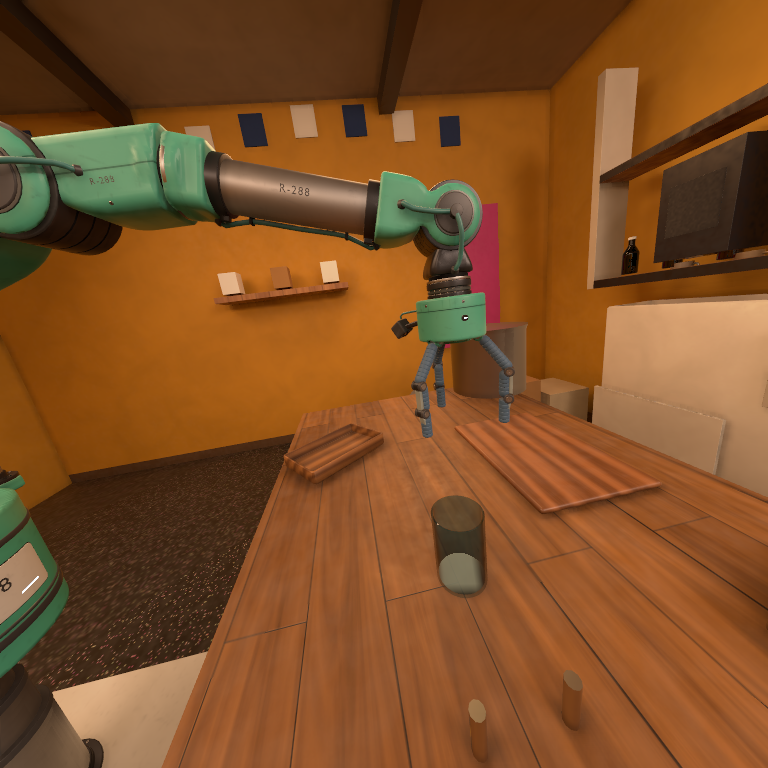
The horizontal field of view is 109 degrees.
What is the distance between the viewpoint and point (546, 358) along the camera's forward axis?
10.887 feet

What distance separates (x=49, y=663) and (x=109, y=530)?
1.01 metres

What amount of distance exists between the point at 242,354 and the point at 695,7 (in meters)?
4.01

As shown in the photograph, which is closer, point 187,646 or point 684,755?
point 684,755

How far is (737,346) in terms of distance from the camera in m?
1.38

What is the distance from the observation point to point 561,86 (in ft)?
8.33

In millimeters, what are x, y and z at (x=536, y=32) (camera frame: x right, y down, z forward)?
(1150, -2650, 2056)

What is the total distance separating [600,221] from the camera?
1991 millimetres

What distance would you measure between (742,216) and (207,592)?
3291 millimetres

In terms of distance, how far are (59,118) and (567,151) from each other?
436.0cm

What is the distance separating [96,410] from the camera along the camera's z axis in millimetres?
2719

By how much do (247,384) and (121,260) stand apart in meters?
1.51

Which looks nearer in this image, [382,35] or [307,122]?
[382,35]

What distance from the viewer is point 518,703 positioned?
299mm

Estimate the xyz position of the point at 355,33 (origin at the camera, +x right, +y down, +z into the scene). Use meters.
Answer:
(-0.197, -2.418, 1.881)

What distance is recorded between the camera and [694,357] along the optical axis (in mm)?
1562

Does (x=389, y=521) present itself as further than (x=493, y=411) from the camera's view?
No

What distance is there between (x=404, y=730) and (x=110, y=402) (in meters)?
3.68

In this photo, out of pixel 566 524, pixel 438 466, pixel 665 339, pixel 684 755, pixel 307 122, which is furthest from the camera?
pixel 307 122

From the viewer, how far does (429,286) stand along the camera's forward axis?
1.281ft

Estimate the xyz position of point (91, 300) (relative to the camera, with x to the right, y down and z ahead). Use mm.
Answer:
(-2681, -765, 2499)

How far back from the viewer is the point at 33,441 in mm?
2570

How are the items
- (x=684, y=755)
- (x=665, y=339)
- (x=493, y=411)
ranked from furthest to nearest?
(x=665, y=339) > (x=493, y=411) > (x=684, y=755)
